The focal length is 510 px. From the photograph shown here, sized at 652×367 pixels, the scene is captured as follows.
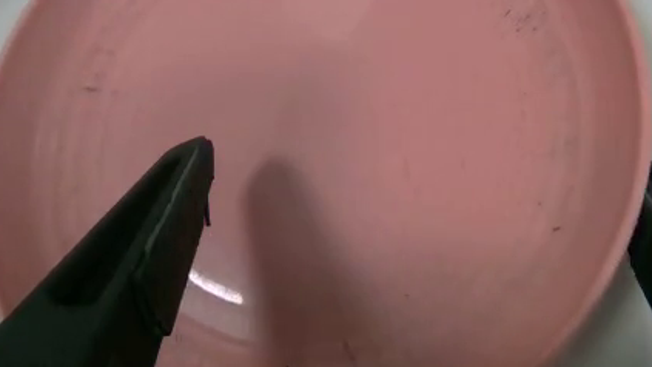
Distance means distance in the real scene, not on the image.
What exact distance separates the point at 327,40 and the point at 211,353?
3.72 inches

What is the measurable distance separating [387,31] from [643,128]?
0.246 ft

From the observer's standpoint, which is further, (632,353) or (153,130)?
(153,130)

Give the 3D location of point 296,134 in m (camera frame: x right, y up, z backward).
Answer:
(-0.008, 0.014, -0.148)

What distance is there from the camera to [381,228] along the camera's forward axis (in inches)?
5.29

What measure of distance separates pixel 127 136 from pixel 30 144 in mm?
27

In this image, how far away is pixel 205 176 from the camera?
11.9 centimetres

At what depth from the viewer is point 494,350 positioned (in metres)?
0.12

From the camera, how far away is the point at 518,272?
0.12 meters

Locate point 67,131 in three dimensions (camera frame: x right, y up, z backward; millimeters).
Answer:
(-78, 16, -160)

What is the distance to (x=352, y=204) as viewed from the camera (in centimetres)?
13.8

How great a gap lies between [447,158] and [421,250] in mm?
26

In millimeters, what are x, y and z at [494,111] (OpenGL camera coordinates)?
(46, 20, -134)

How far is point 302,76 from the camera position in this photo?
0.15 metres

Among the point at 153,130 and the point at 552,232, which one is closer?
the point at 552,232

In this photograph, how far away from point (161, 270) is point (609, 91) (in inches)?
4.30

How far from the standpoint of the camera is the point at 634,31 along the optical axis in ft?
0.38

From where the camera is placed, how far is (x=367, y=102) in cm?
14.5

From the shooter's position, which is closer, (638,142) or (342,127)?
(638,142)

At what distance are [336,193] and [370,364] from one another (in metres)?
0.04

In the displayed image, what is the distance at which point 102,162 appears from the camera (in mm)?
157
